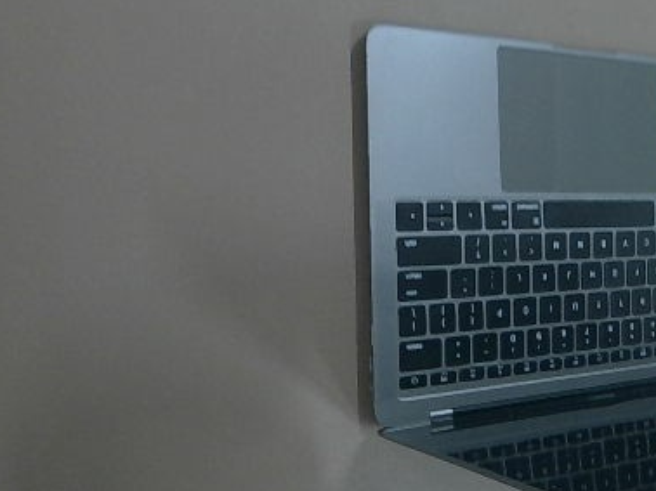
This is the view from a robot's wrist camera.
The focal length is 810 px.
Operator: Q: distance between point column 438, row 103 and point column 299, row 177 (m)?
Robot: Around 0.090 metres.
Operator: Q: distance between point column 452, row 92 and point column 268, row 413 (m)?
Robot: Around 0.196 metres.
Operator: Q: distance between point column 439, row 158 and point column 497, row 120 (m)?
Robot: Around 0.046 metres.
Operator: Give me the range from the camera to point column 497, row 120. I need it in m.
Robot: That's 0.452 metres.
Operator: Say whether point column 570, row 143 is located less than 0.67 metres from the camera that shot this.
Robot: Yes
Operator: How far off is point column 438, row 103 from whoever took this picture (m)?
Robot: I'd say 0.434 metres.
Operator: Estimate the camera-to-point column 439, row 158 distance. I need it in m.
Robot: Its depth is about 0.434 metres.
